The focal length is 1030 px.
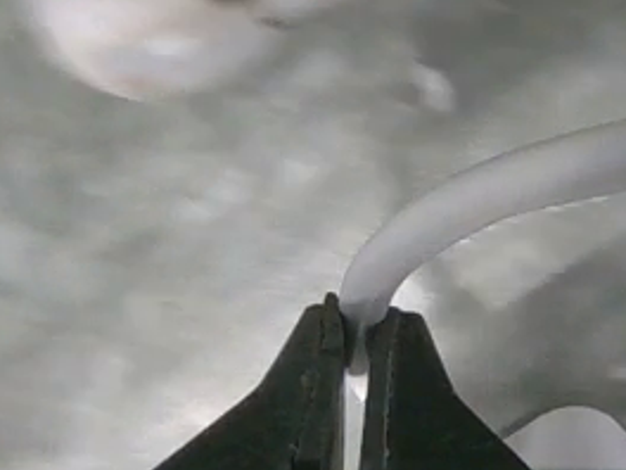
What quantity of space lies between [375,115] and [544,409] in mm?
69

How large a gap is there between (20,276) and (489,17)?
10.2 centimetres

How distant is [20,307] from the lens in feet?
0.681

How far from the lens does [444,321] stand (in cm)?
19.7

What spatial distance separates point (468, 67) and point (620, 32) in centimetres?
2.6

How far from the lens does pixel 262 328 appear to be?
0.203m

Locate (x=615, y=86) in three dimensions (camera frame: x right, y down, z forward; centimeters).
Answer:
(5.2, -2.6, 17.3)

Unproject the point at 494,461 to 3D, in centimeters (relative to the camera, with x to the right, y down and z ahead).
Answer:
(1.5, 1.9, 8.7)

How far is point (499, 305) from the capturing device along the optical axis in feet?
0.635

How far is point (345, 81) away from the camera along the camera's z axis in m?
0.179

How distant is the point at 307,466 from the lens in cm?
8.8

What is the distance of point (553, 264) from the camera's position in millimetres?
189

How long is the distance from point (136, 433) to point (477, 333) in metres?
0.074

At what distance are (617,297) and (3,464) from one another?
5.19 inches

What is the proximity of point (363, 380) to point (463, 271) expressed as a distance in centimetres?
7.7

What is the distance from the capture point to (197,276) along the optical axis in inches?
7.86

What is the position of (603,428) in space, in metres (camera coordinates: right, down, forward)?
(0.058, 0.038, 0.201)

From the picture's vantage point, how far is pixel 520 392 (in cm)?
20.1
